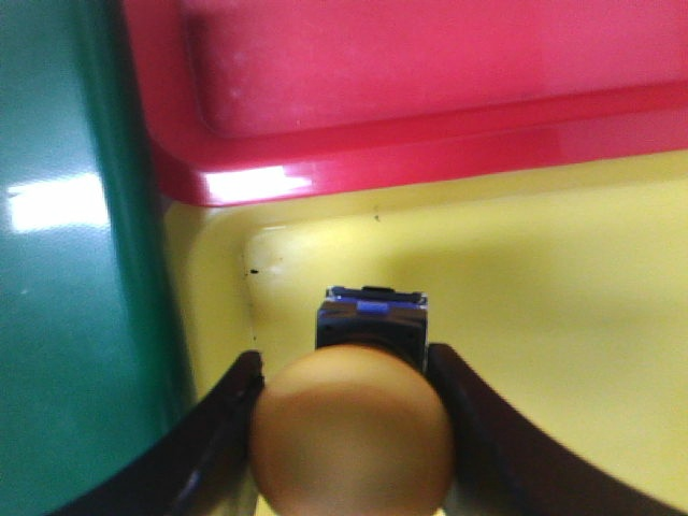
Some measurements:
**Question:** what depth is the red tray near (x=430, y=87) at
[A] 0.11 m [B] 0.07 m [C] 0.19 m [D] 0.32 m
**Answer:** C

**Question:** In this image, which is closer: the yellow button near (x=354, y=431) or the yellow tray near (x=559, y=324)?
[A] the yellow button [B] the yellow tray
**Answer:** A

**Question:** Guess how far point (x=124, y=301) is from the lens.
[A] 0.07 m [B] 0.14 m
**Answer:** B

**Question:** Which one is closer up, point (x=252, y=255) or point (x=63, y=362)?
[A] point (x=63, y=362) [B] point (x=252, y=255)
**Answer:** A

